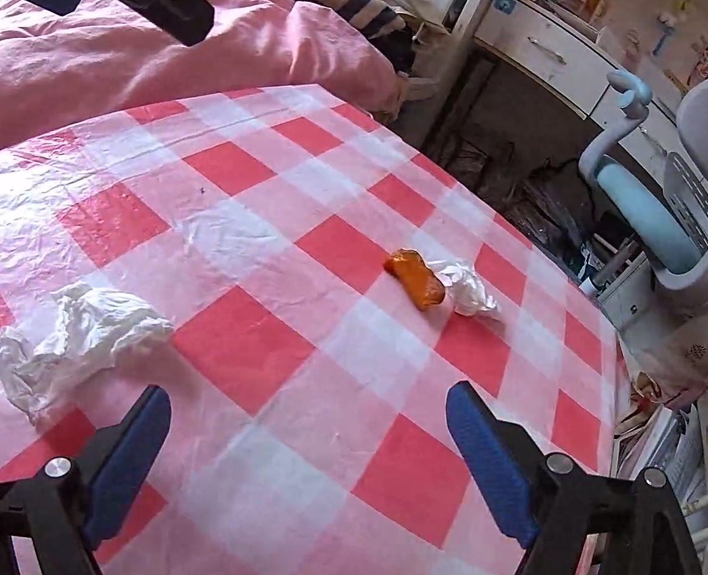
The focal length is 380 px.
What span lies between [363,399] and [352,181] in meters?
0.204

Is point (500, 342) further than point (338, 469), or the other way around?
point (500, 342)

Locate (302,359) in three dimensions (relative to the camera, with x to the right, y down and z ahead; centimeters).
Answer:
(-2.6, 3.7, 19.2)

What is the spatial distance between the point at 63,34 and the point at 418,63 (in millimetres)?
938

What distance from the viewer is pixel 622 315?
948 mm

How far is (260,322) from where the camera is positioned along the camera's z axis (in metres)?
0.196

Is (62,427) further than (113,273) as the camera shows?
No

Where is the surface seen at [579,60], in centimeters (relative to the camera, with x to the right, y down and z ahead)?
(66.8, -63.7, 78.8)

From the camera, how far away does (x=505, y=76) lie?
1.345m

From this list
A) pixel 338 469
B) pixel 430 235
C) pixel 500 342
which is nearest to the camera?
pixel 338 469

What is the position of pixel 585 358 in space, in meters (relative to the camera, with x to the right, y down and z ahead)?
(0.223, 0.066, 0.307)

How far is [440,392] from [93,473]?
19.1 cm

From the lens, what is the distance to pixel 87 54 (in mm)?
239

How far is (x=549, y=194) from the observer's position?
4.281 feet

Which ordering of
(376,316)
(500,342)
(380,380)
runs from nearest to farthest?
(380,380), (376,316), (500,342)

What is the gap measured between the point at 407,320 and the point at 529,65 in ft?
3.420

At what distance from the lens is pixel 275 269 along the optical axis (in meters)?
0.224

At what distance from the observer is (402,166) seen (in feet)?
1.265

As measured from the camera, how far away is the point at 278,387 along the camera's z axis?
0.175 metres

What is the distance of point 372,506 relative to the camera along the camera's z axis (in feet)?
0.505

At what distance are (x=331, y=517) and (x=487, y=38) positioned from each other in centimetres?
120.1

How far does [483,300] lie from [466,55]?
3.604 feet
